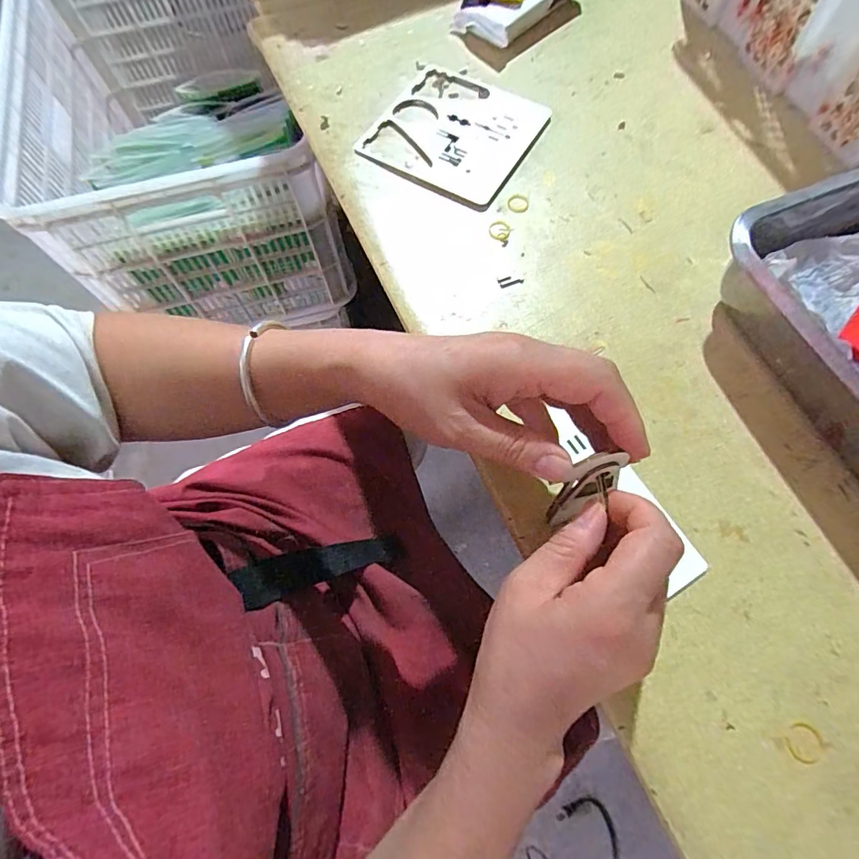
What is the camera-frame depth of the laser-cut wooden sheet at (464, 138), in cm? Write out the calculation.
Opposite edges: (354, 150), (550, 112)
Real size parallel to the image plane ≈ 19.1 cm
Size in pixels = √((550 − 354)² + (150 − 112)²) = 200 px
Focal length ≈ 480 px
Distance from the camera = focal length × real size / size in pixels = 480 × 19.1 / 200 = 45.8 cm
